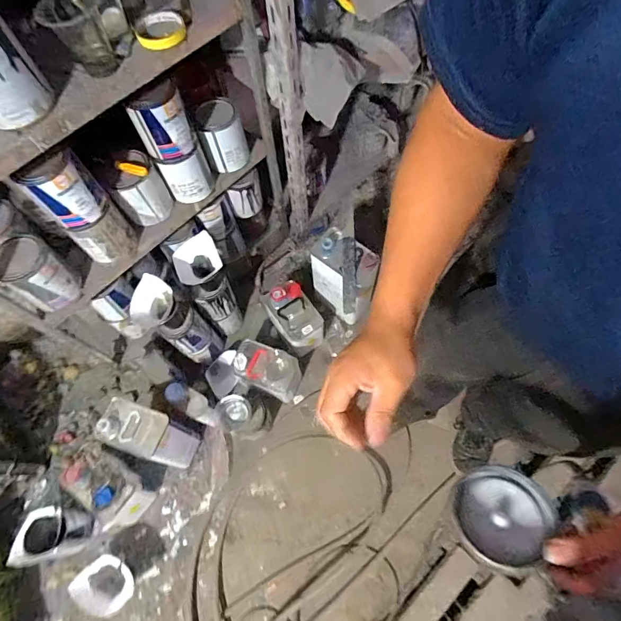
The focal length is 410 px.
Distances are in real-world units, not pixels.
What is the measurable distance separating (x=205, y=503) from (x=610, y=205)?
47.16 inches

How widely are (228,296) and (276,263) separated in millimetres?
315

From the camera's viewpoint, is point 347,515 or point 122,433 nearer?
point 122,433

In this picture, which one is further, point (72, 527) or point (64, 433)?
point (64, 433)

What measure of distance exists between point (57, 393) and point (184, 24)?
1.178m

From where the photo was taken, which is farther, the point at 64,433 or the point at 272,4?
the point at 64,433

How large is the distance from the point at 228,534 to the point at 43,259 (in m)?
0.860

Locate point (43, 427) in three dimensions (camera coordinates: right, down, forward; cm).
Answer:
(-84.2, 36.8, 128.8)

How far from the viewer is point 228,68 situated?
104.7 centimetres

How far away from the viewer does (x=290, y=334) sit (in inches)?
47.48

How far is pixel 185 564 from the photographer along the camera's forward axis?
112.1 cm

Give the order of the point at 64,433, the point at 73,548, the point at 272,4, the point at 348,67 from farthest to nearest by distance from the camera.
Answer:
the point at 64,433
the point at 73,548
the point at 348,67
the point at 272,4

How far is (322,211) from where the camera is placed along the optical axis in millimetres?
1507

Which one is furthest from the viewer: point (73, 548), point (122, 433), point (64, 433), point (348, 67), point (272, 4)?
point (64, 433)

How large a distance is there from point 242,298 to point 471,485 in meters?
1.078

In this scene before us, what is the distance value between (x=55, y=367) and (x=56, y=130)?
99.3 cm

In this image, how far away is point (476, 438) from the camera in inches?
45.98

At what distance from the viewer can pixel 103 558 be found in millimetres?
1024

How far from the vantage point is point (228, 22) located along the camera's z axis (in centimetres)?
78.2

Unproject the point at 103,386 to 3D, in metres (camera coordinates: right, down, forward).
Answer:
(-0.685, 0.251, 1.351)

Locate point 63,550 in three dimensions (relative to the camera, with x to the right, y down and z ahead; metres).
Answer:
(-0.663, 0.643, 1.096)

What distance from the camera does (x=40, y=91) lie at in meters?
0.608

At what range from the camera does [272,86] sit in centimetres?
93.9
